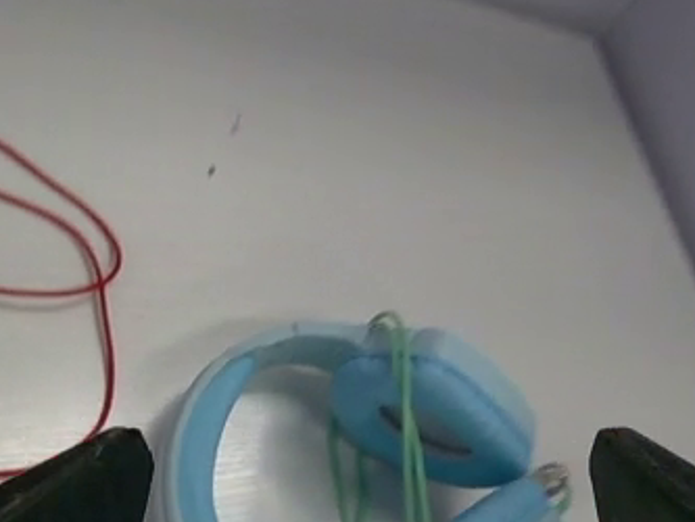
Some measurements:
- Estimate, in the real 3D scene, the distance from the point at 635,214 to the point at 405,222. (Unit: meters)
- 0.279 meters
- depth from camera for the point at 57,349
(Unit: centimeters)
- 41.1 centimeters
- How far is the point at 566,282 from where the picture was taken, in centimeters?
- 64.8 centimeters
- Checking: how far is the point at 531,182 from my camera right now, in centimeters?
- 69.0 centimeters
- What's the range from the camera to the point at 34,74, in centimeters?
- 49.1 centimeters
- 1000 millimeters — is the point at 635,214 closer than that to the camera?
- yes
